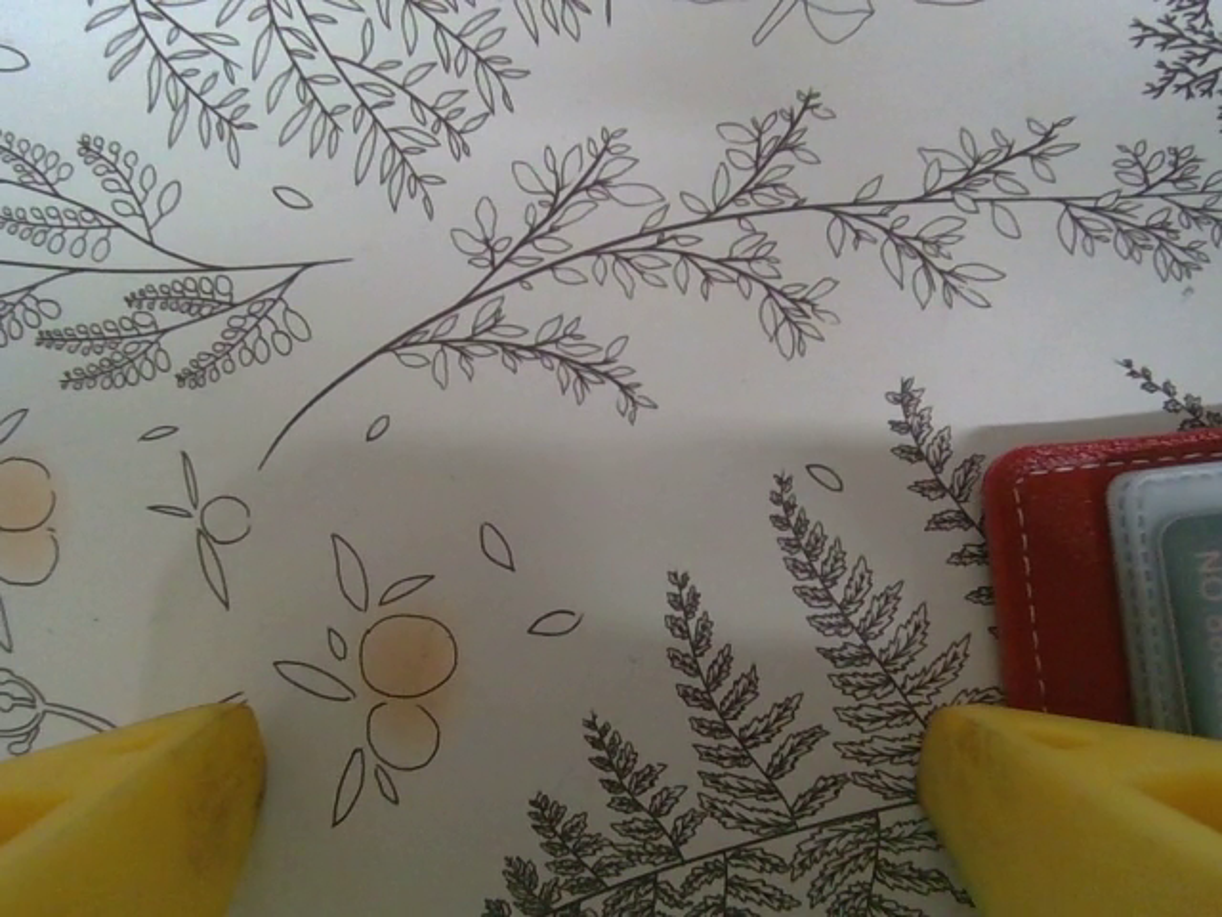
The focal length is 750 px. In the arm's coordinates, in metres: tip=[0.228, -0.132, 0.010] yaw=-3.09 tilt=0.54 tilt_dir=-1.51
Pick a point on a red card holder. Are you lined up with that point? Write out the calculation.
Red card holder: at (1045, 491)
Going straight down, the gripper lands at: (631, 732)
Gap right in the image ≈ 0.049 m
Gap up in the image ≈ 0.029 m
Image right, in the arm's axes = (cos(yaw), sin(yaw)) = (cos(-3.09), sin(-3.09)) = (-0.999, -0.052)
Image up, in the arm's axes = (-sin(yaw), cos(yaw)) = (0.052, -0.999)
Move = gap right × image right + gap up × image up = 0.049 × (-0.999, -0.052) + 0.029 × (0.052, -0.999) = (-0.047, -0.032) m
New position = tip + move = (0.228, -0.132) + (-0.047, -0.032) = (0.181, -0.164) m
Length of the move = √((-0.047)² + (-0.032)²) = 0.057 m
Lined up (within 0.02 m)? 0.057 ≥ 0.02, so no
